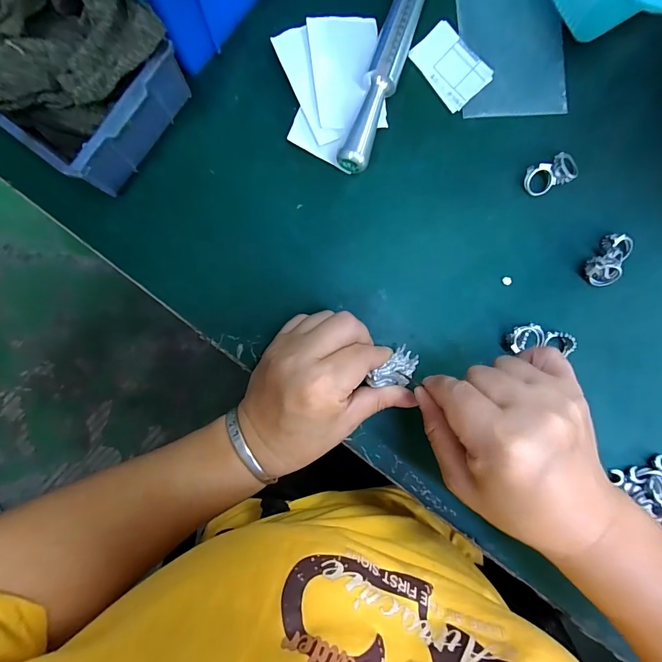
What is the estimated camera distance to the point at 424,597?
19.2cm

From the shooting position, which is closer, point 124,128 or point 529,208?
point 124,128

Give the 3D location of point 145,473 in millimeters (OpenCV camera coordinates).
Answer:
(-112, 87, 232)

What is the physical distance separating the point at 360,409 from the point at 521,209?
0.634ft

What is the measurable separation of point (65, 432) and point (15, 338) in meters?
0.27

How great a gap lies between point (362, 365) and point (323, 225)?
111 mm

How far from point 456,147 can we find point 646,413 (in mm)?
255

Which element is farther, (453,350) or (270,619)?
(453,350)

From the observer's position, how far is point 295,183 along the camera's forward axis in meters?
0.27

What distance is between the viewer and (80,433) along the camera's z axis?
3.230ft

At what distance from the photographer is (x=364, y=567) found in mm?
190

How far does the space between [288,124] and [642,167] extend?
0.27 metres

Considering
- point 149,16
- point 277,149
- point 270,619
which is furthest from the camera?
point 277,149

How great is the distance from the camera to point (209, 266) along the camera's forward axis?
276 millimetres

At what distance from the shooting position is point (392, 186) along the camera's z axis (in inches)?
10.91

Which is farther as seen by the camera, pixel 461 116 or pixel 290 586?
pixel 461 116

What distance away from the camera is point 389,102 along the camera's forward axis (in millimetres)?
276

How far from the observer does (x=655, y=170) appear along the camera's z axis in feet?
0.94

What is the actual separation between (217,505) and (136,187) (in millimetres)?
219

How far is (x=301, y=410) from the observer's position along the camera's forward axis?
8.42 inches

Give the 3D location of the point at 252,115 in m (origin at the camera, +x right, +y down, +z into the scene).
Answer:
(-0.054, -0.151, 0.271)

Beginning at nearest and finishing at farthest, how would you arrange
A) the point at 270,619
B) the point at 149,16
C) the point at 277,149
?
the point at 270,619
the point at 149,16
the point at 277,149

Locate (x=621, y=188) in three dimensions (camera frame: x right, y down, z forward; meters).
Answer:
(0.226, -0.110, 0.287)
